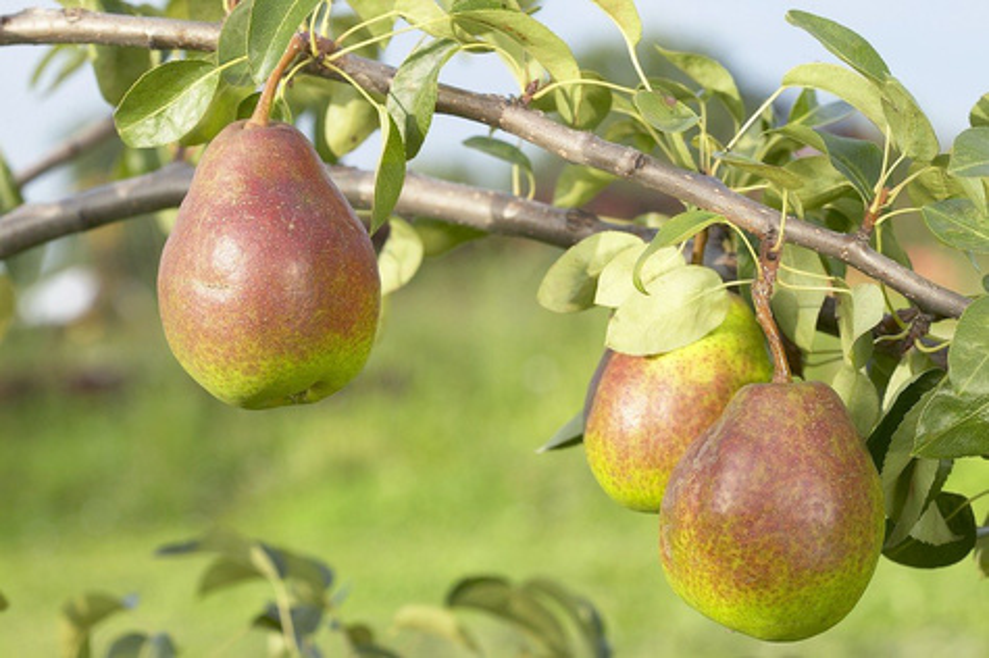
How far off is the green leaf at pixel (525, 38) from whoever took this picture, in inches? 24.6 inches
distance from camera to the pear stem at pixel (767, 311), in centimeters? 60.2 centimeters
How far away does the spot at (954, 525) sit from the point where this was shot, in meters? 0.660 meters
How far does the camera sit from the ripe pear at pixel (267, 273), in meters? 0.581 meters
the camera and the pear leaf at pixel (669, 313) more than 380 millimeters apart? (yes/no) yes
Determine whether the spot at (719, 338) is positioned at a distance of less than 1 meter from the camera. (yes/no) yes
